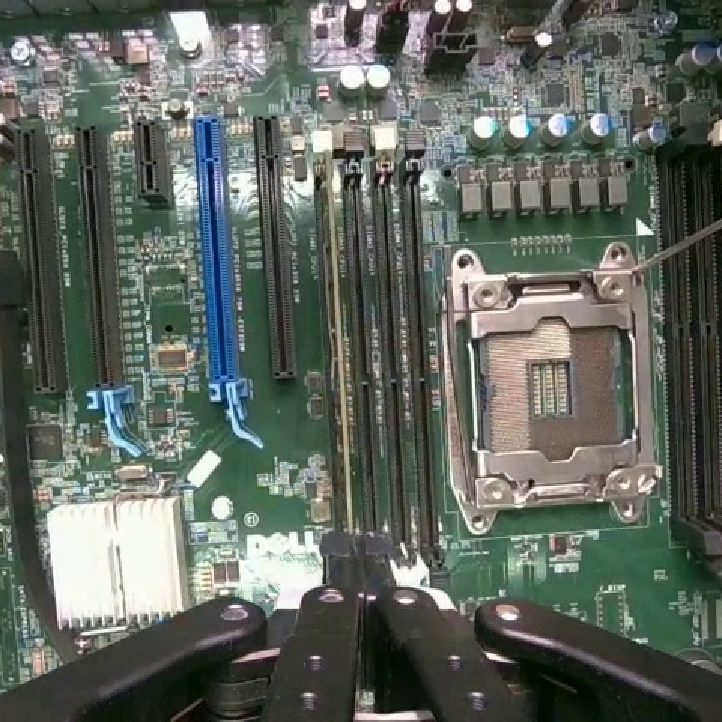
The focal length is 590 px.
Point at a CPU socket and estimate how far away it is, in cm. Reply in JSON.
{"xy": [549, 427], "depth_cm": 21.3}
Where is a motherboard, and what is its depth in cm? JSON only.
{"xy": [330, 241], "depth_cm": 20.9}
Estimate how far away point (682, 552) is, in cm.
21.8
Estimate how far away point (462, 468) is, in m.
0.21
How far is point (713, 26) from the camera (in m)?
0.21
